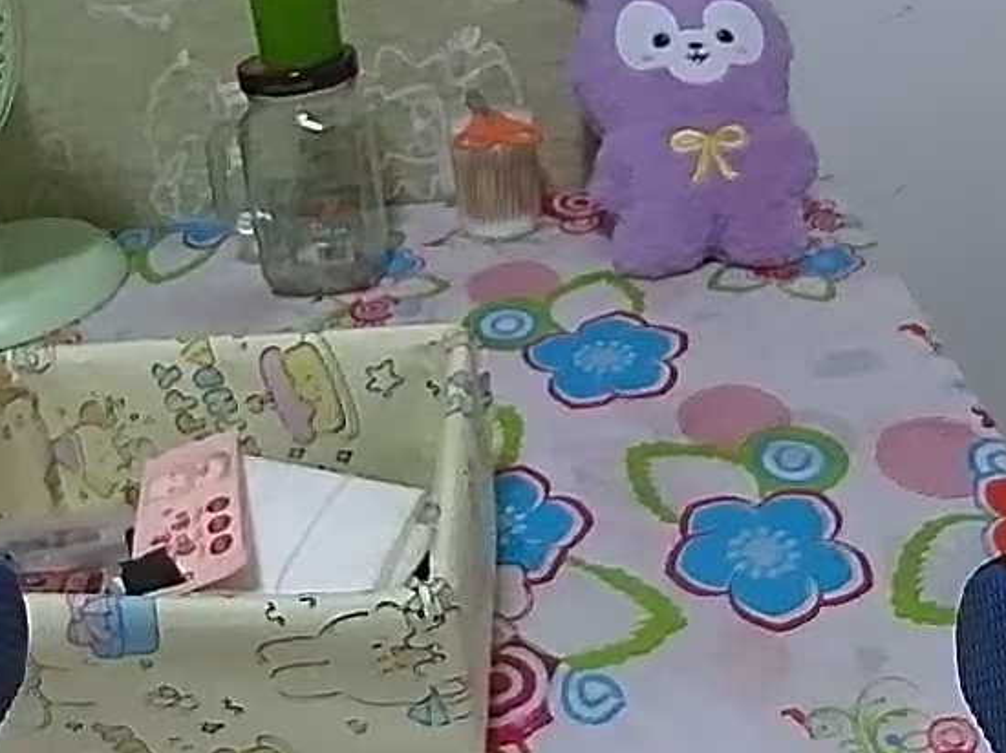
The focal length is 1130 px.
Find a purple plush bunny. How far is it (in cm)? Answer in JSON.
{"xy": [697, 110], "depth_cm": 64.9}
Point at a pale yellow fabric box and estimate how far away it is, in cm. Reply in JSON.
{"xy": [242, 704], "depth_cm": 30.2}
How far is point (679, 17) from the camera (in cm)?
67.6
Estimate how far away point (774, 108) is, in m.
0.66
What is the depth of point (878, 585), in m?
0.40
